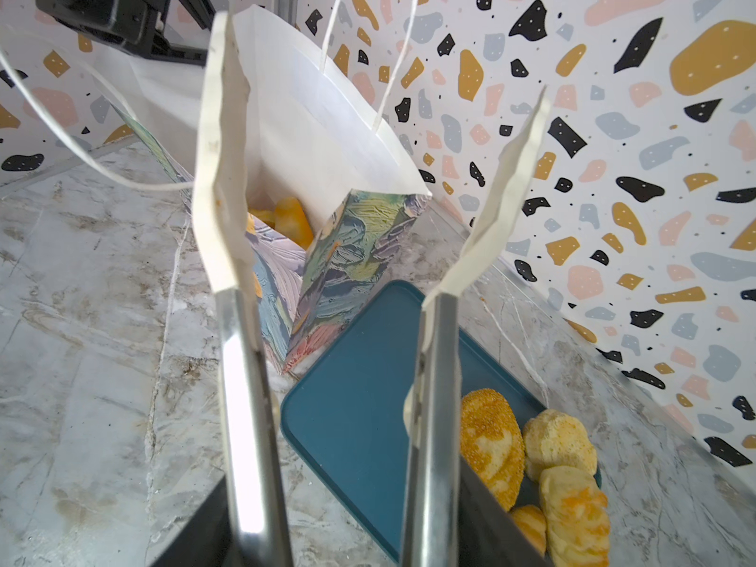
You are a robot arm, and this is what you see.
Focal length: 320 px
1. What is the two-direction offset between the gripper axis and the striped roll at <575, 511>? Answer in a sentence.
To center the striped roll at <575, 511> on the tool axis, the gripper moves 24.1 cm to the right and 26.6 cm down.
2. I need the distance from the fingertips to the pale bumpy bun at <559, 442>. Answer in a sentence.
It's 41.3 cm.
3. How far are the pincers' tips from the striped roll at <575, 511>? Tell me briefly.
38.3 cm.
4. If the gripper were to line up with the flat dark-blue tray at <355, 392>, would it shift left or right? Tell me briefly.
Right for the flat dark-blue tray at <355, 392>.
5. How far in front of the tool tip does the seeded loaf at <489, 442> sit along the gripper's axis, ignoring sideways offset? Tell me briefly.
Looks like 18.2 cm.
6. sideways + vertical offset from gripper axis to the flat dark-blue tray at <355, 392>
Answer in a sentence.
To center the flat dark-blue tray at <355, 392> on the tool axis, the gripper moves 1.0 cm to the right and 21.5 cm down.
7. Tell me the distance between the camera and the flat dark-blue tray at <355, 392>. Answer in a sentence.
The flat dark-blue tray at <355, 392> sits about 40.5 cm away.
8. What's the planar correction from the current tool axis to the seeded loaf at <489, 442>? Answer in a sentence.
The in-plane displacement from the gripper axis to the seeded loaf at <489, 442> amounts to 16.2 cm to the right and 22.9 cm down.
